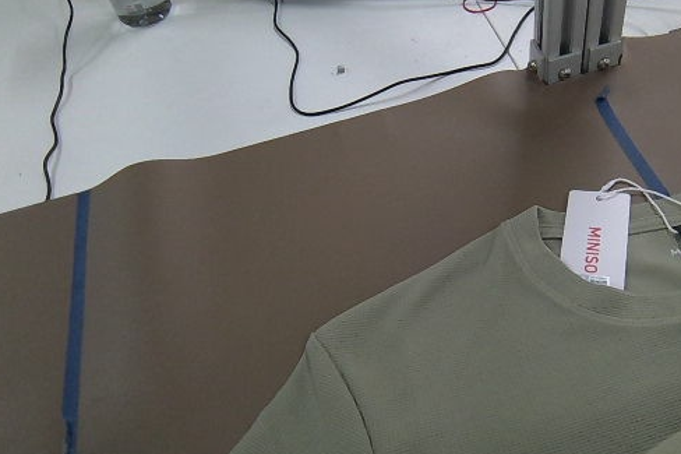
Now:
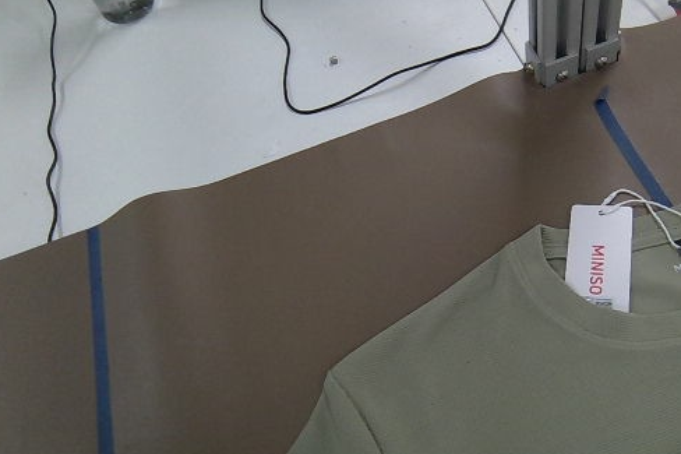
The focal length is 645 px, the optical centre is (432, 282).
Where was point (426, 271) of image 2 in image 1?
[419, 245]
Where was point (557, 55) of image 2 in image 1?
[561, 52]
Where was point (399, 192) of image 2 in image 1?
[397, 171]
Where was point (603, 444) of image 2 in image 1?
[594, 416]
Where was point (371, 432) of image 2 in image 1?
[352, 395]
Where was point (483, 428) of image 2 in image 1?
[469, 395]
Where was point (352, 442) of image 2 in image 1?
[331, 403]
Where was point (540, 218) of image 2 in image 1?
[537, 200]
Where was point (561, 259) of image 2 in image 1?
[557, 238]
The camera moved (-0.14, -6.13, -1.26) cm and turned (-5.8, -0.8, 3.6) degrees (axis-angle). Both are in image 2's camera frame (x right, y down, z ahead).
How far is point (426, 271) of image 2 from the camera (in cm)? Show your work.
Same point in image 1: (419, 245)
Lens distortion: small
With the camera's turn undone = (419, 245) rotated by (5.8, 0.8, -3.6) degrees = (424, 180)
Disparity in y = 180 - 271 = -91 px
Pixels from centre = 180 - 282 = -102 px
Depth = (focal length × move down - pixels from centre × move ahead) / disparity = (645 × (-6.13) - (-102) × (-1.26)) / (-91) = (-3953.85 - 128.52) / (-91) = -4082.37 / (-91) = 44.9 cm
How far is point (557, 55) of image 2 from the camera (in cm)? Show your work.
Same point in image 1: (561, 52)
Lens distortion: small
With the camera's turn undone = (561, 52) rotated by (5.8, 0.8, -3.6) degrees = (559, -34)
Disparity in y = -34 - 55 = -89 px
Pixels from centre = -34 - 282 = -316 px
Depth = (focal length × move down - pixels from centre × move ahead) / disparity = (645 × (-6.13) - (-316) × (-1.26)) / (-89) = (-3953.85 - 398.16) / (-89) = -4352.01 / (-89) = 48.9 cm
